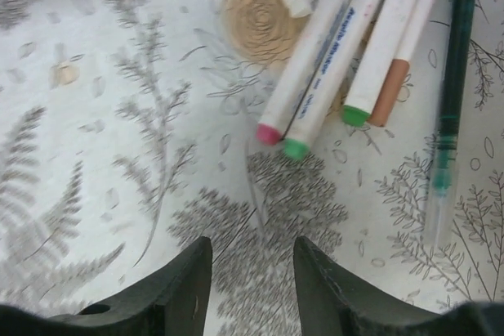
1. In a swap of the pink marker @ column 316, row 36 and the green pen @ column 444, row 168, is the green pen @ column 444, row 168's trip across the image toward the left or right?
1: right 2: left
2
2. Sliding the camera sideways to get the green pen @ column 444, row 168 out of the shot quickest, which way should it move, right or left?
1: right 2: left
2
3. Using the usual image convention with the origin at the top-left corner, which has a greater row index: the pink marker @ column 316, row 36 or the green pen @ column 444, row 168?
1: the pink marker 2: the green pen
2
